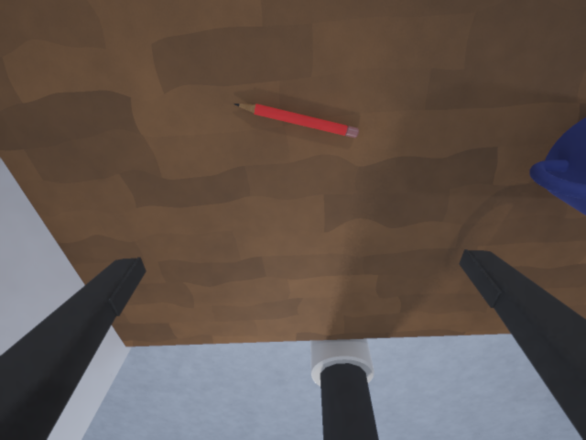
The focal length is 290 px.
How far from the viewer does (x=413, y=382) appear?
1.639m

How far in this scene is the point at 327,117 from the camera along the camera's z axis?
0.241 m

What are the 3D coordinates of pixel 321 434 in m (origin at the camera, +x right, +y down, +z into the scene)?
(0.202, 1.504, 2.028)

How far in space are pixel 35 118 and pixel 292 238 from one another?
252 mm

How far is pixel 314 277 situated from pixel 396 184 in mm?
141

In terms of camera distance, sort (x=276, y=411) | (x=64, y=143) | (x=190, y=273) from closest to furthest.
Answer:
(x=64, y=143) → (x=190, y=273) → (x=276, y=411)

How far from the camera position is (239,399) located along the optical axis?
1788 mm

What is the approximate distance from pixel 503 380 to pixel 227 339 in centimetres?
188.3

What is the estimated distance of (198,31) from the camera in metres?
0.211

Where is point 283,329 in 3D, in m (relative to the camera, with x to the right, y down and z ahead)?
(-0.013, 0.148, 0.392)

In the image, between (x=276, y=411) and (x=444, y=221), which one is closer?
(x=444, y=221)

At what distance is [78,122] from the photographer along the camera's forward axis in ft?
0.816

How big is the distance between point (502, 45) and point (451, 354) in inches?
65.09

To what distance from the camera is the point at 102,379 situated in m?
0.374

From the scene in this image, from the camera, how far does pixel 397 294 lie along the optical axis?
351 mm

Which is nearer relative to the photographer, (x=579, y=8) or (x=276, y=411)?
(x=579, y=8)

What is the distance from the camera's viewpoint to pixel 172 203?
0.290 m

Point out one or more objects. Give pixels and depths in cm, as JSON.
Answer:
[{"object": "pen", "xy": [300, 119], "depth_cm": 23.5}]
